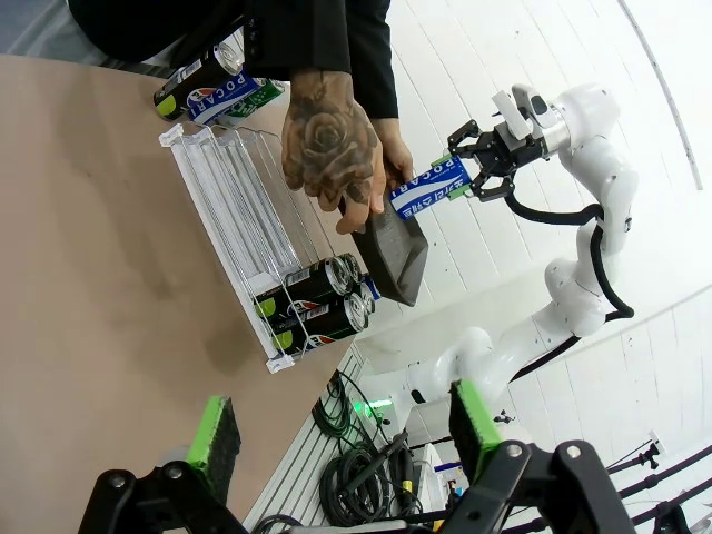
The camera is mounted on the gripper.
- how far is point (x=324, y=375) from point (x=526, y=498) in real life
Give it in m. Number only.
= 0.620
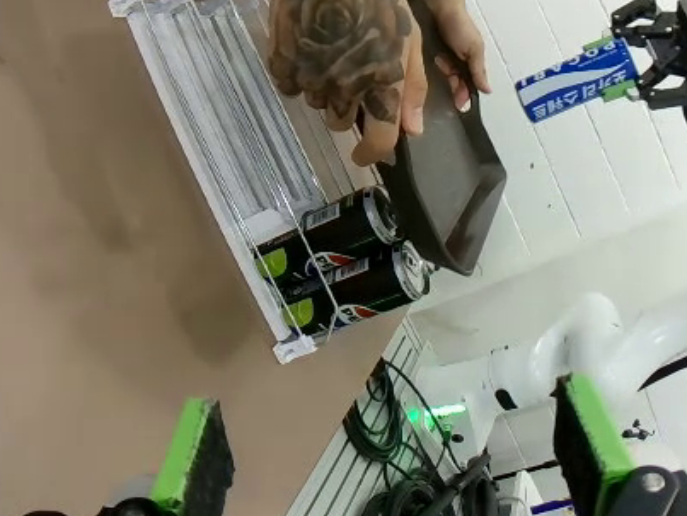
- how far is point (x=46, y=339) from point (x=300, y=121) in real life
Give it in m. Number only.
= 0.491
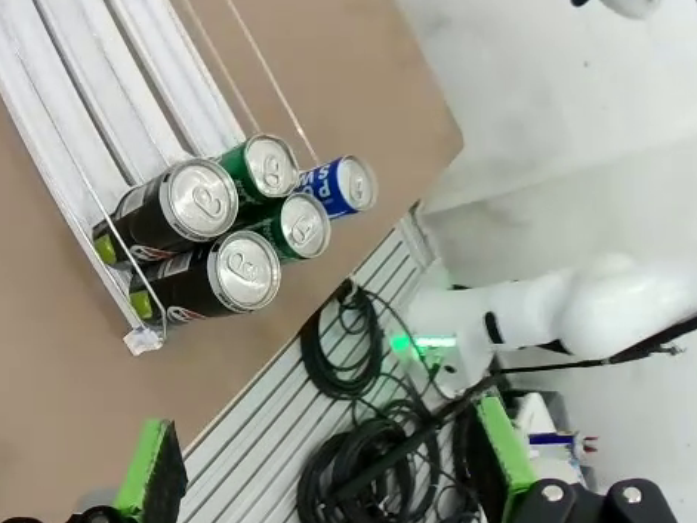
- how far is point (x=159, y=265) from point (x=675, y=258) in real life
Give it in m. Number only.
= 0.667
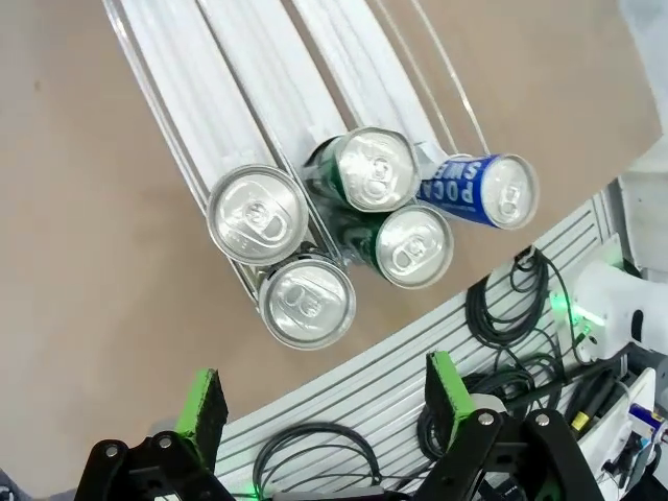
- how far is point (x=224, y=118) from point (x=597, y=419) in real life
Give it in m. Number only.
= 0.963
